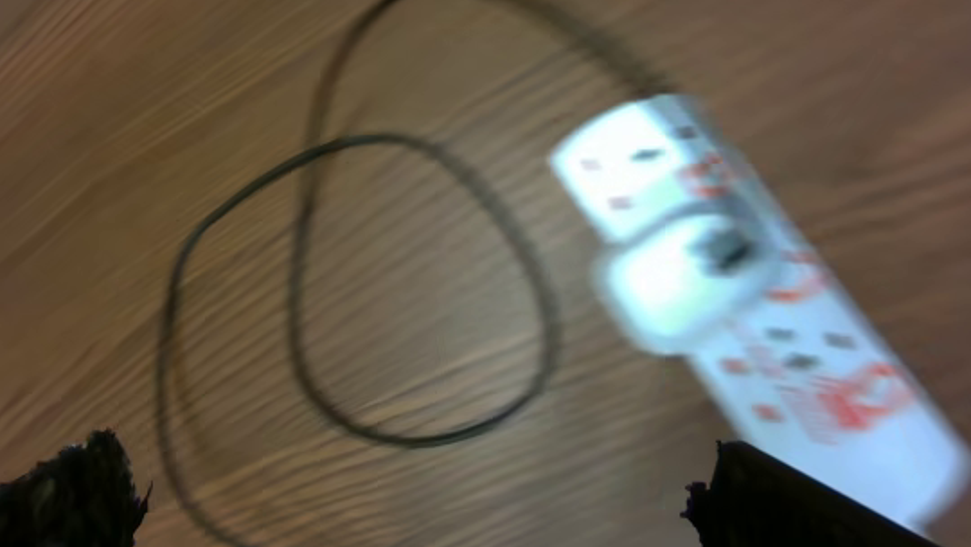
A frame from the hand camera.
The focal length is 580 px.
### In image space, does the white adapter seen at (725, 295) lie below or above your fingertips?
above

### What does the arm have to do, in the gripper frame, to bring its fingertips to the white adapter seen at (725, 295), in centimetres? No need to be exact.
right 11 cm; down 4 cm; forward 12 cm

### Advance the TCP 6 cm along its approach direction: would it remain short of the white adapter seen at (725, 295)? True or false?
true

